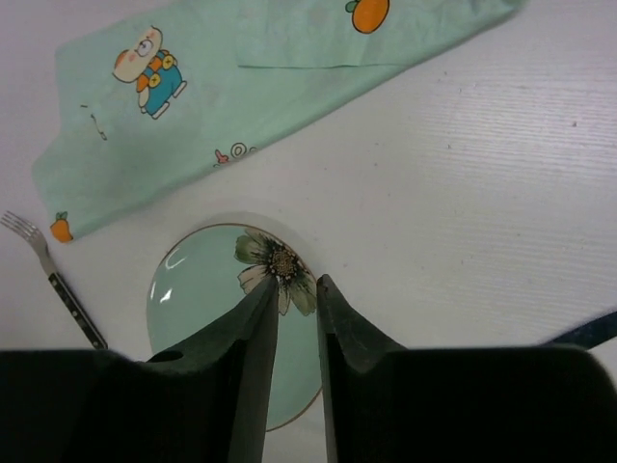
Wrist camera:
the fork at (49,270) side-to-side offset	31.6 cm left
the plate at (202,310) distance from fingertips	27.0 cm
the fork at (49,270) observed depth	46.5 cm
